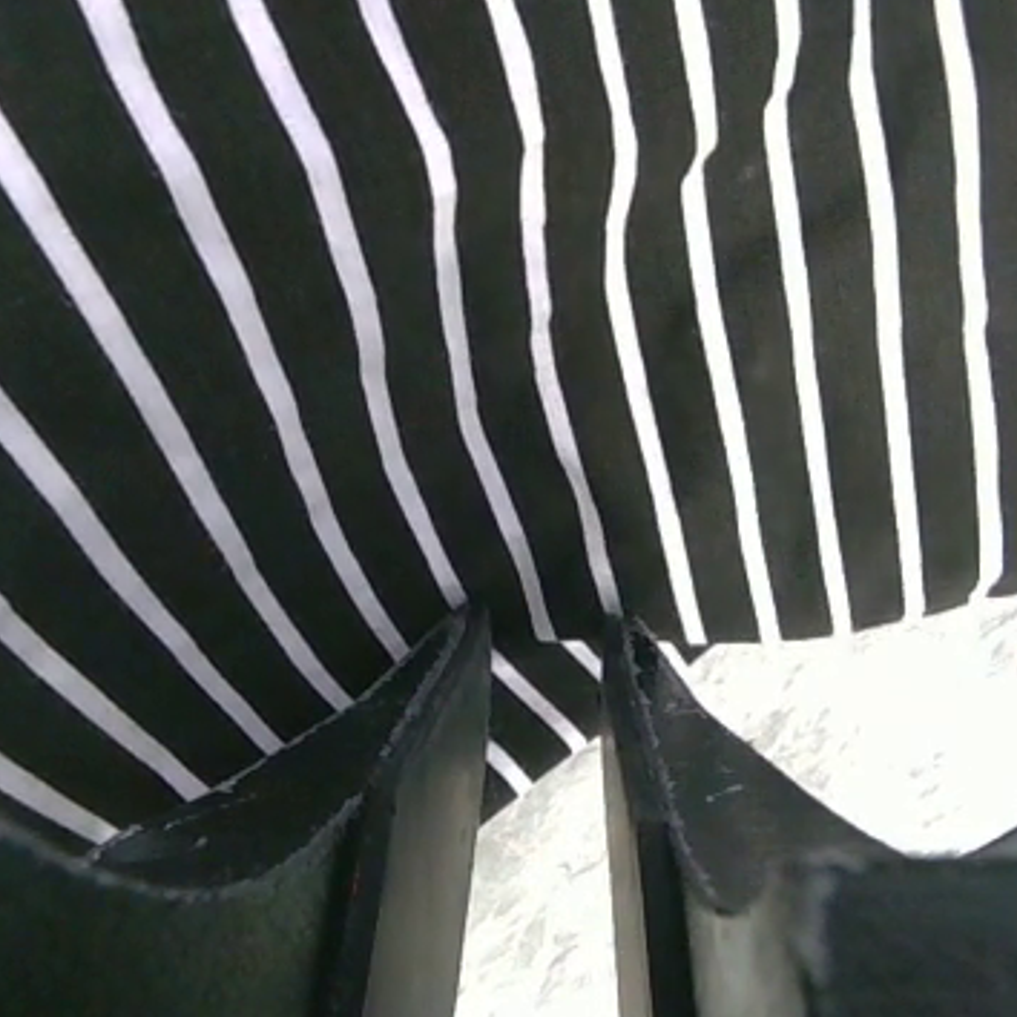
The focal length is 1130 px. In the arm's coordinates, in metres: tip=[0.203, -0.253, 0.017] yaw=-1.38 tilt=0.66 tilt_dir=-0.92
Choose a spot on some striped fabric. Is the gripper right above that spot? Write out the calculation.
Striped fabric: pixel (248, 237)
Going straight down, the gripper lands at: (533, 628)
Gap right in the picture ≈ -0.028 m
Gap up in the picture ≈ 0.060 m
Picture right, in the arm's axes = (cos(yaw), sin(yaw)) = (cos(-1.38), sin(-1.38)) = (0.190, -0.982)
Picture up, in the arm's axes = (-sin(yaw), cos(yaw)) = (0.982, 0.190)
Move = gap right × picture right + gap up × picture up = -0.028 × (0.190, -0.982) + 0.060 × (0.982, 0.190) = (0.054, 0.039) m
New position = tip + move = (0.203, -0.253) + (0.054, 0.039) = (0.257, -0.214) m
Distance to move = √(0.054² + 0.039²) = 0.067 m
Lined up (within 0.02 m)? 0.067 ≥ 0.02, so no
